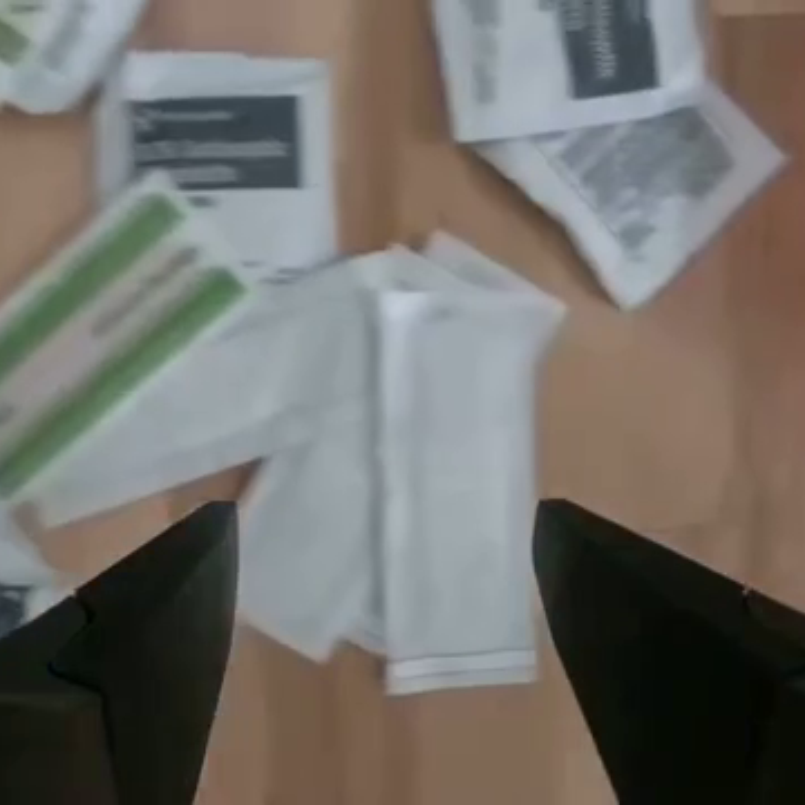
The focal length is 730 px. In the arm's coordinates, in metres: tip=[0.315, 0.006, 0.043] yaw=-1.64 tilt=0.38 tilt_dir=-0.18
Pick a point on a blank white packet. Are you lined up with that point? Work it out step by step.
Blank white packet: at (461, 504)
Spot straight below the gripper: (365, 493)
Gap right in the picture ≈ 0.022 m
Gap up in the picture ≈ -0.003 m
Picture right, in the arm's axes = (cos(yaw), sin(yaw)) = (cos(-1.64), sin(-1.64)) = (-0.069, -0.998)
Picture up, in the arm's axes = (-sin(yaw), cos(yaw)) = (0.998, -0.069)
Move = gap right · picture right + gap up · picture up = 0.022 · (-0.069, -0.998) + (-0.003) · (0.998, -0.069) = (-0.005, -0.022) m
Target = tip + move = (0.315, 0.006) + (-0.005, -0.022) = (0.310, -0.016) m
Distance to move = √((-0.005)² + (-0.022)²) = 0.023 m
Lined up (within 0.02 m)? 0.023 ≥ 0.02, so no
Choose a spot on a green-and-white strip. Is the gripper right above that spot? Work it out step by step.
Green-and-white strip: at (83, 336)
Spot straight below the gripper: (365, 493)
Gap right in the picture ≈ -0.061 m
Gap up in the picture ≈ 0.034 m
Picture right, in the arm's axes = (cos(yaw), sin(yaw)) = (cos(-1.64), sin(-1.64)) = (-0.069, -0.998)
Picture up, in the arm's axes = (-sin(yaw), cos(yaw)) = (0.998, -0.069)
Move = gap right · picture right + gap up · picture up = -0.061 · (-0.069, -0.998) + 0.034 · (0.998, -0.069) = (0.038, 0.059) m
Target = tip + move = (0.315, 0.006) + (0.038, 0.059) = (0.353, 0.065) m
Distance to move = √(0.038² + 0.059²) = 0.070 m
Lined up (within 0.02 m)? 0.070 ≥ 0.02, so no
